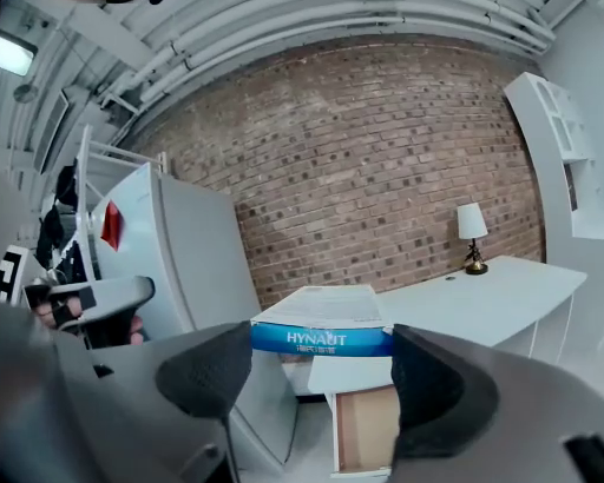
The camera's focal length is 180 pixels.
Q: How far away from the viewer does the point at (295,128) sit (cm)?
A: 96.8 cm.
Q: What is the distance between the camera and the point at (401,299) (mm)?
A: 812 mm.
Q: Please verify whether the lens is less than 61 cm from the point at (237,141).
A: No.
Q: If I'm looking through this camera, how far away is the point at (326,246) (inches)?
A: 39.5 in.
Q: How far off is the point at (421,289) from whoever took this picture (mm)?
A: 836 mm.
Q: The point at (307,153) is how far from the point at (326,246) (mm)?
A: 559 mm.
